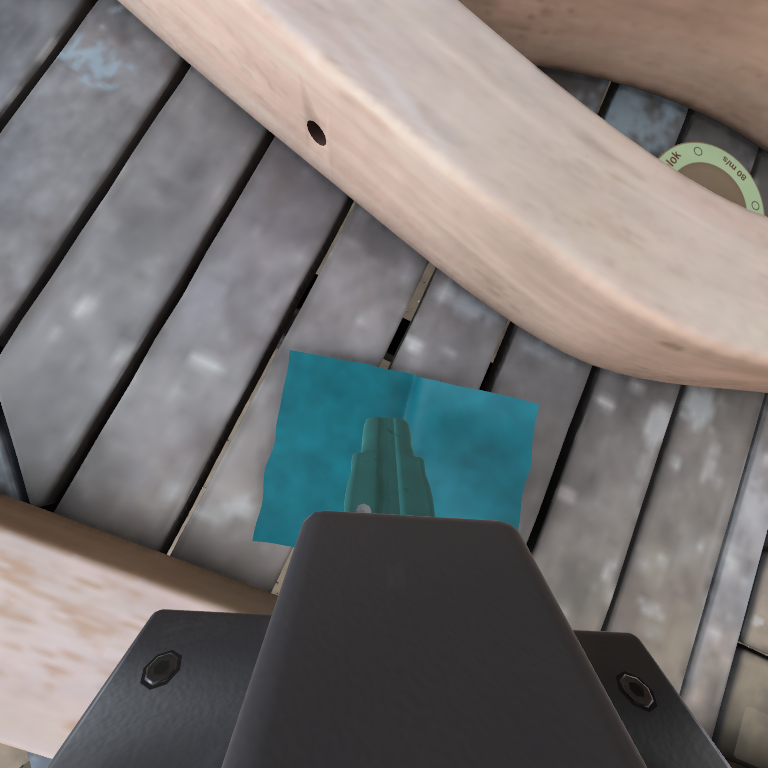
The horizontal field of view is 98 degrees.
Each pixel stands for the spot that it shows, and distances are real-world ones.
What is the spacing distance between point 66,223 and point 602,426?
0.36 m

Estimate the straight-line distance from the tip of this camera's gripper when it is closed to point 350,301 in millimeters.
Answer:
92

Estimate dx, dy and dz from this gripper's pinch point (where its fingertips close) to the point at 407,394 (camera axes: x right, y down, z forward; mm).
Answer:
(14, -18, 41)

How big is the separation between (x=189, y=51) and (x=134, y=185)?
0.09 metres

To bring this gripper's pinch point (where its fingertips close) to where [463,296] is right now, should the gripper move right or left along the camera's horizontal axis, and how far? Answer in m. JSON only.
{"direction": "right", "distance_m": 0.052}

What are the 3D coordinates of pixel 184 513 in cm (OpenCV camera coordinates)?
(-11.8, 7.6, 19.7)

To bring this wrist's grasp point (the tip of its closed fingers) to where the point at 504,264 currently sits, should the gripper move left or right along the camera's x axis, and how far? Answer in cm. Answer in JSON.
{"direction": "right", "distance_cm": 6.3}

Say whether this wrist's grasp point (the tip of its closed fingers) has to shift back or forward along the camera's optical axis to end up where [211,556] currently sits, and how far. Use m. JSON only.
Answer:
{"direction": "forward", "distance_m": 0.021}

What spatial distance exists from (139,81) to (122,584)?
28.9cm

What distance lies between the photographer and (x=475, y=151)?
5.91 inches

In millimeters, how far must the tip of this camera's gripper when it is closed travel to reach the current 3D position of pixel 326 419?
45

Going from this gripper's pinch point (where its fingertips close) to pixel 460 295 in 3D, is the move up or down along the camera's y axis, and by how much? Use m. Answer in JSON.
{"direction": "up", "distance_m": 0.084}

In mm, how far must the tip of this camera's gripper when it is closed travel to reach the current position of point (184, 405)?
120

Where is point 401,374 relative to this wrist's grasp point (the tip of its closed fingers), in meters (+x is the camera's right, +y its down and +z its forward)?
(0.010, -0.030, 0.040)

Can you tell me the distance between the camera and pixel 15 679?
0.15m

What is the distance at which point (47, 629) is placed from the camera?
151 mm

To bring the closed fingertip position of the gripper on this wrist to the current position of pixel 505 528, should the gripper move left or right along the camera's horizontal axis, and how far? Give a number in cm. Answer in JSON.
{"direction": "right", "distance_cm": 1.6}

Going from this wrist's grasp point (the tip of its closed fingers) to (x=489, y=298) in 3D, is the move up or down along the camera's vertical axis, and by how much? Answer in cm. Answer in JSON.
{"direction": "up", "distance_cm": 7.9}

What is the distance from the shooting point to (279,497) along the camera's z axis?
0.19 metres

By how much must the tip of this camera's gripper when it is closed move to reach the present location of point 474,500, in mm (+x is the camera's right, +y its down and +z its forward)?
(49, 40, 17)
